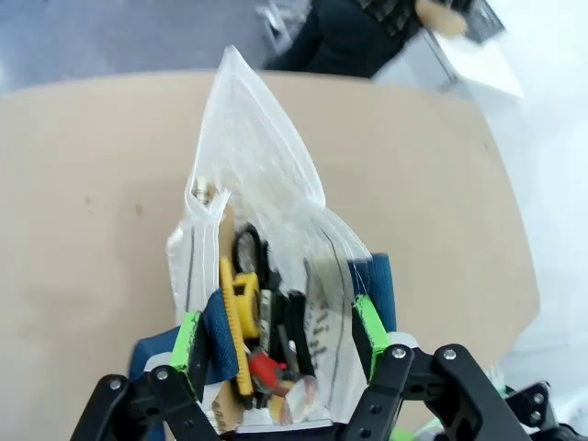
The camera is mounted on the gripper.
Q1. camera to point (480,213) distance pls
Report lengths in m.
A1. Approximately 0.649 m.

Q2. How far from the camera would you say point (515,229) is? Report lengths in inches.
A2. Approximately 28.6 in.

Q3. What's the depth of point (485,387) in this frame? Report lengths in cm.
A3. Approximately 8.2 cm.

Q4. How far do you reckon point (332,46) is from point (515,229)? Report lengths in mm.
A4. Approximately 733 mm.

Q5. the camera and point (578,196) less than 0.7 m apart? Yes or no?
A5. No.

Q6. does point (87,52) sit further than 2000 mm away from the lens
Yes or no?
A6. No.

